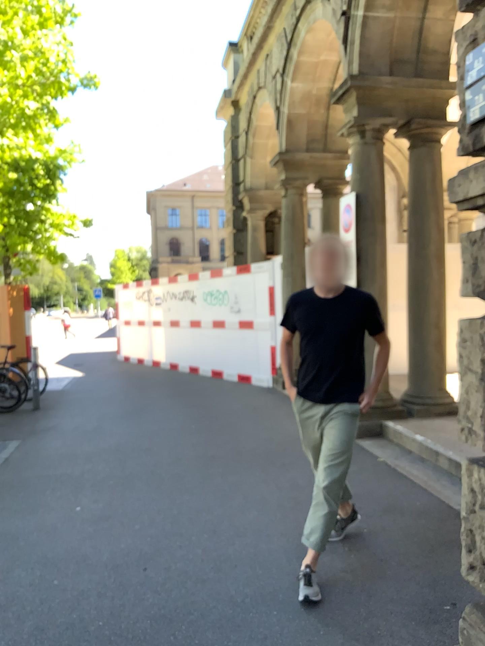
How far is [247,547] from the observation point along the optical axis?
325cm

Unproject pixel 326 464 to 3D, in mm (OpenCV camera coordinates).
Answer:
(427, 743, 2830)

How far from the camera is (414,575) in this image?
287 centimetres

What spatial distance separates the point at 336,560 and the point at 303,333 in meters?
1.28

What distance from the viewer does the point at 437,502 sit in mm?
3865

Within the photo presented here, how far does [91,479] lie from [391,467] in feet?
8.38

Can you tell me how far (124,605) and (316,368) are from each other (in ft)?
5.02

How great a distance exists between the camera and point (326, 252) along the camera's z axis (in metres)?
2.83

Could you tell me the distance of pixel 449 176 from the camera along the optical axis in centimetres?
195

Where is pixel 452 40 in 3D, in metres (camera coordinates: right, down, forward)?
(0.72, -0.97, 1.88)

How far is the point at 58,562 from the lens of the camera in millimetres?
3180

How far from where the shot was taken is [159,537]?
3.45 metres

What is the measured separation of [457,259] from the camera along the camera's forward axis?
195 centimetres

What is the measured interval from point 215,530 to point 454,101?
2.84m

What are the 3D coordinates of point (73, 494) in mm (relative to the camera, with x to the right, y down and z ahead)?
(-1341, 1368, 4301)

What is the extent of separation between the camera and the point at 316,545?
2.71 metres

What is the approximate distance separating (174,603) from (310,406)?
1.20m
